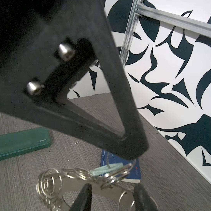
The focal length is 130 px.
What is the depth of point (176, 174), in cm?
47.4
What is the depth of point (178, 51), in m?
0.52
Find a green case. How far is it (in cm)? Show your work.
Position in the image: (7, 147)
Endpoints: (3, 134), (10, 157)
Size in pixels = sqrt((10 - 3)**2 + (157 - 134)**2) = 24 px
Actual size ~ 7.3 cm
Depth = focal length * actual size / size in pixels = 130 * 7.3 / 24 = 39.5 cm
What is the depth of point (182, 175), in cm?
48.0
